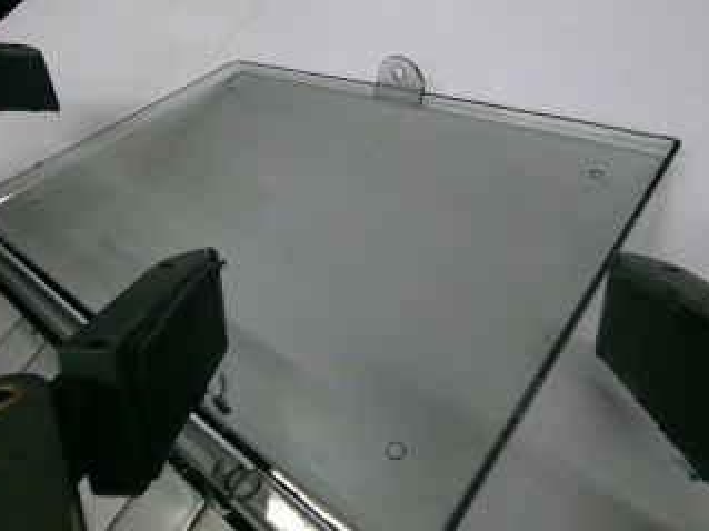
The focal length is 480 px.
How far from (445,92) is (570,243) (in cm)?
7.5

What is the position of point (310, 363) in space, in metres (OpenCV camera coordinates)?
(-0.012, 0.027, 0.132)

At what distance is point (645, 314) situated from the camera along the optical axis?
77mm

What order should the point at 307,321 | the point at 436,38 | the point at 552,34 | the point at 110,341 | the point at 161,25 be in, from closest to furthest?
1. the point at 110,341
2. the point at 307,321
3. the point at 552,34
4. the point at 436,38
5. the point at 161,25

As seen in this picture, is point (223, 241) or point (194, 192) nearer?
point (223, 241)

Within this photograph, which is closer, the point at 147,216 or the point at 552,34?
the point at 552,34

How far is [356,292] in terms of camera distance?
139mm

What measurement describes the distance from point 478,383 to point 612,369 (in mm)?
29

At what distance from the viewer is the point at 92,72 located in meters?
0.280

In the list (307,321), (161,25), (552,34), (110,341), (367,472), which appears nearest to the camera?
(110,341)

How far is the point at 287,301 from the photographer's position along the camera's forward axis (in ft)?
0.479

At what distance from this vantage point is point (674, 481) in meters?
0.090

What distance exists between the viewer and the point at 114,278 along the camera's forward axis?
0.590 ft

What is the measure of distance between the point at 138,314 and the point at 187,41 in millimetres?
231

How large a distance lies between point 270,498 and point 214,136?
14.6 cm

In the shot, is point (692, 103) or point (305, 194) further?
point (305, 194)

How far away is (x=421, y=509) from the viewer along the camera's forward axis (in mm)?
103

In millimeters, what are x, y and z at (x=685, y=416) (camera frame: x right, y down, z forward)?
(49, 22, 69)

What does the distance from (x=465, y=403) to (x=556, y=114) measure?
0.093m

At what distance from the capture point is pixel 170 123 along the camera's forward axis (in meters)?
0.223

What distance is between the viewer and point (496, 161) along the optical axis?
14.5cm

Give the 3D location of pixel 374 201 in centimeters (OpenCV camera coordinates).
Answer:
(0.7, -2.1, 15.4)

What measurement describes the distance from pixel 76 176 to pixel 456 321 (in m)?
0.195
